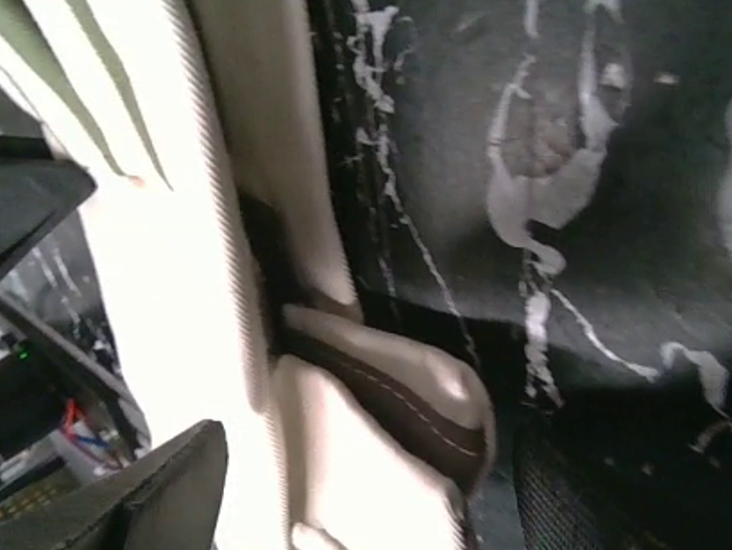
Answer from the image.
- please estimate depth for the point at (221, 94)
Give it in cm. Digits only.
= 15.1
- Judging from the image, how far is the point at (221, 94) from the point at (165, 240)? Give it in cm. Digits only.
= 5.9
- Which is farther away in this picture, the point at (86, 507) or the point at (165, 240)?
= point at (165, 240)
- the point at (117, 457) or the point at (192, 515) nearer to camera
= point at (192, 515)
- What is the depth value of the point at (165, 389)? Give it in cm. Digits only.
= 25.6
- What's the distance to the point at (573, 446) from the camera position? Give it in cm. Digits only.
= 11.9
